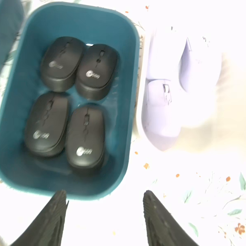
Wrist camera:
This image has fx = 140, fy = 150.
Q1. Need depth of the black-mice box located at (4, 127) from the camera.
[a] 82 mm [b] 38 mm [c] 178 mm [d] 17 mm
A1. c

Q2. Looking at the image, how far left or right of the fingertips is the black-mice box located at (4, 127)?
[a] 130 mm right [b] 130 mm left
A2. b

